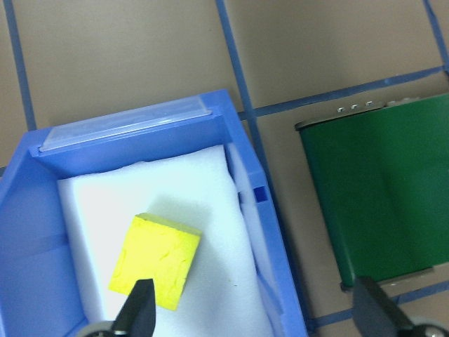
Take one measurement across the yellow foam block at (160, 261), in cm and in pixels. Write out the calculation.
Physical size ≈ 5.5 cm
Endpoints: (122, 248), (188, 271)
Size in the image = sqrt((188 - 122)^2 + (271 - 248)^2) = 70 px
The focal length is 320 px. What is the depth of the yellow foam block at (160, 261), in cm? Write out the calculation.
Distance from the camera = focal length * physical size / size in the image = 320 * 5.5 / 70 = 25.1 cm
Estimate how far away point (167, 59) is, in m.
0.369
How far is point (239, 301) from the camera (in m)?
0.315
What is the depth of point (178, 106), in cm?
31.3
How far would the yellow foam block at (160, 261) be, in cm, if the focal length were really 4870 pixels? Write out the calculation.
Distance from the camera = focal length * physical size / size in the image = 4870 * 5.5 / 70 = 382.6 cm
